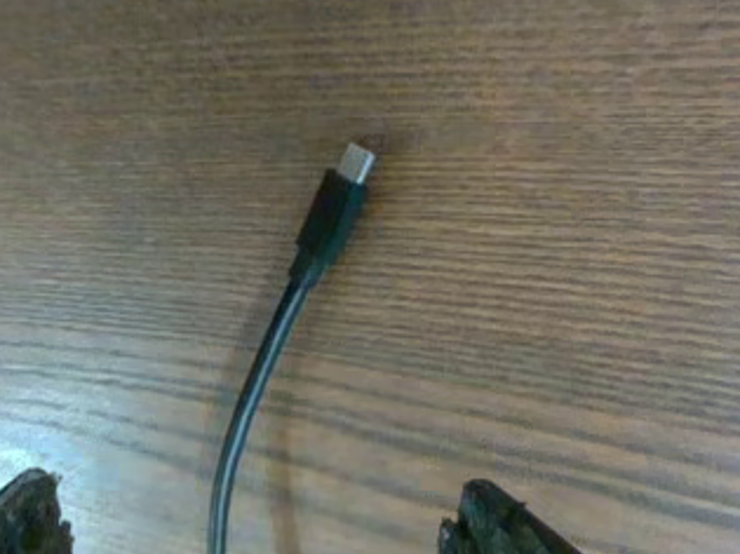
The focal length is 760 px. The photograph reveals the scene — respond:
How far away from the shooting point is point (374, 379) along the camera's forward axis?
0.568 ft

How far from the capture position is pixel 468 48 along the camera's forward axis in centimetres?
15.5

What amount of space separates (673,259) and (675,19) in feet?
0.143

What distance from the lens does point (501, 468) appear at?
16.7 centimetres

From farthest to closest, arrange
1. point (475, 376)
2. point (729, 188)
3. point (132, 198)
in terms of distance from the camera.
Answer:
point (132, 198)
point (475, 376)
point (729, 188)

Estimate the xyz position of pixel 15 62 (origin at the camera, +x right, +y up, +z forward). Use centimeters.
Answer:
(-9.6, 5.8, 19.4)

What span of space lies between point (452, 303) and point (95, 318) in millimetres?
96

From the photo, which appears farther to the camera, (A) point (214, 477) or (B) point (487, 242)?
(A) point (214, 477)

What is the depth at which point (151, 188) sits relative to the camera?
0.185 meters

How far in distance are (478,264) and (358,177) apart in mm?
31

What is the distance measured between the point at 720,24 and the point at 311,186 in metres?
0.084

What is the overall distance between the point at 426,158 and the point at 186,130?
0.194ft

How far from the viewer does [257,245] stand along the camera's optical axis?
0.583 ft

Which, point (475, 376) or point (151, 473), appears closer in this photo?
point (475, 376)

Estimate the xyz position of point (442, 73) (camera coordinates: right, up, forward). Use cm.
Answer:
(1.5, 4.2, 15.8)

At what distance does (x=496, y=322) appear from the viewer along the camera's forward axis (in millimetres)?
162

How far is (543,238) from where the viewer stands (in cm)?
15.7

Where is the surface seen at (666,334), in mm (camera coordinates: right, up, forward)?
(55, -10, 152)

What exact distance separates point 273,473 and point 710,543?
0.092m

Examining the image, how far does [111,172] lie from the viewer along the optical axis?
18.8 centimetres

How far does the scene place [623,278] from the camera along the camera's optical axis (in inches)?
6.03

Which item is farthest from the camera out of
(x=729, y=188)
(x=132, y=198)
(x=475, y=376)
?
(x=132, y=198)

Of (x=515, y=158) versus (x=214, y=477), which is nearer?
(x=515, y=158)
